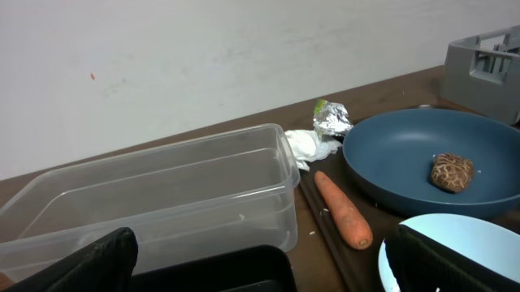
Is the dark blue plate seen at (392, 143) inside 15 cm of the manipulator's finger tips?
no
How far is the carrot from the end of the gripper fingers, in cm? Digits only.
19.5
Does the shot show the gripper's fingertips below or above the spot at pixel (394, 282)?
above
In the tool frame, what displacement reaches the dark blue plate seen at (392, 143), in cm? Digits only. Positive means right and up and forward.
[19.4, -9.6, 28.3]
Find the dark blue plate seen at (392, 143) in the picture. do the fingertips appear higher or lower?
lower
